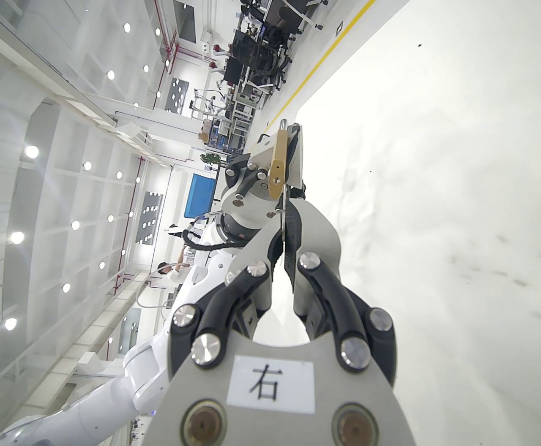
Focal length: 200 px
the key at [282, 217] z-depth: 13.5 cm
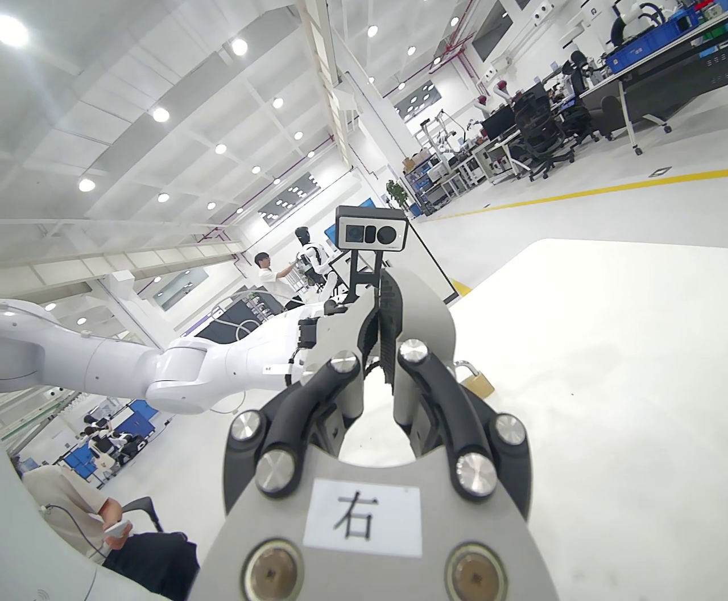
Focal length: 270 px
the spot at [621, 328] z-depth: 29.1 cm
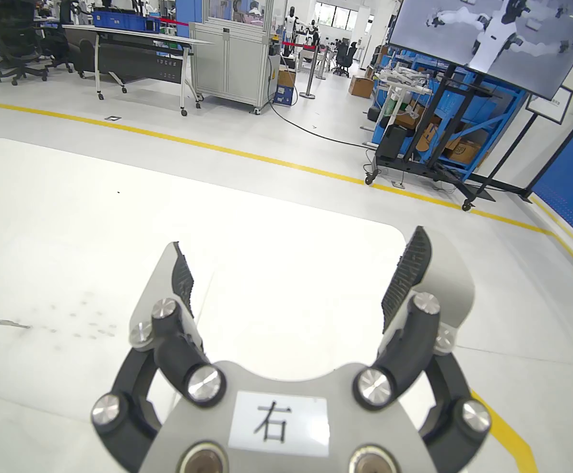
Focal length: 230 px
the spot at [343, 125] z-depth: 322.4 cm
